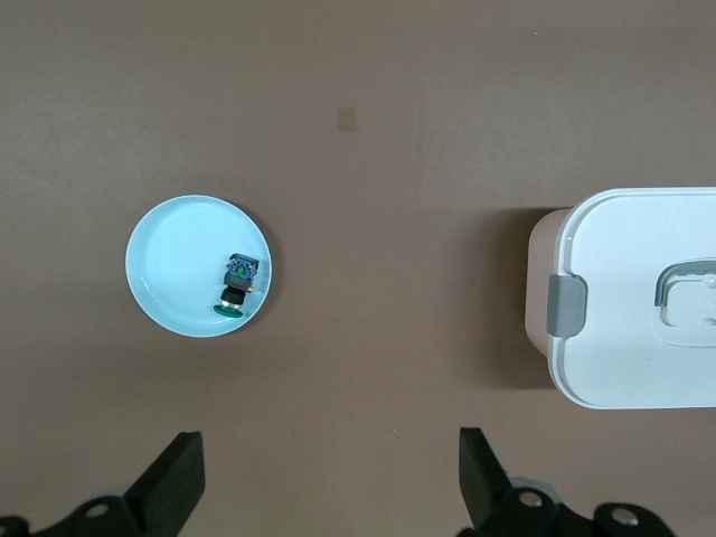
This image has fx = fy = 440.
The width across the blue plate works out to 19 cm.
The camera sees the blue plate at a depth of 57 cm.
